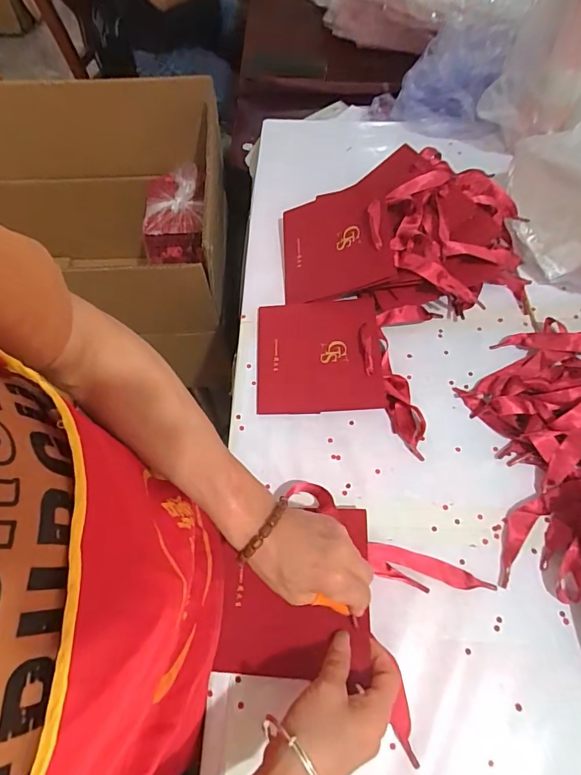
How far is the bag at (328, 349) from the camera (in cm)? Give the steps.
Opposite edges: (257, 356), (381, 356)
Real size ~ 14.1 cm
Size in the image = 381 - 257 = 124 px
Focal length ~ 430 px
Depth = focal length * real size / size in the image = 430 * 14.1 / 124 = 48.9 cm
